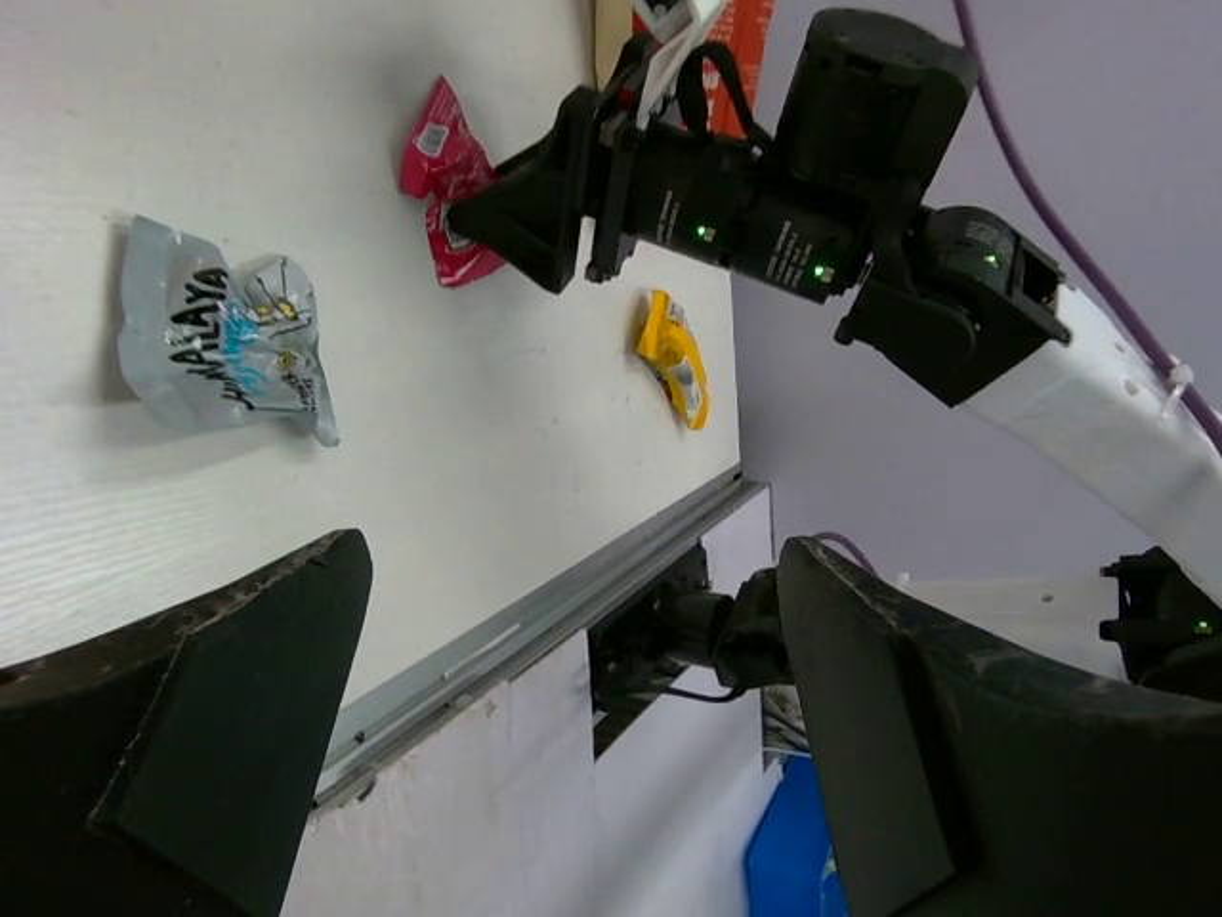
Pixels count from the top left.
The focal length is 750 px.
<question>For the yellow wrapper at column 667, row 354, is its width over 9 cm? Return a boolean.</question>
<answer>False</answer>
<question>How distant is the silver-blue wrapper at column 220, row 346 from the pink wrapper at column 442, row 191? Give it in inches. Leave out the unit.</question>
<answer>6.1</answer>
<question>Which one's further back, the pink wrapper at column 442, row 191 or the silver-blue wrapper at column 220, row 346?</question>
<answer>pink wrapper</answer>
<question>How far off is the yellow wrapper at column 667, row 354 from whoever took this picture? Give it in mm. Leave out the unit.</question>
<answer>596</answer>
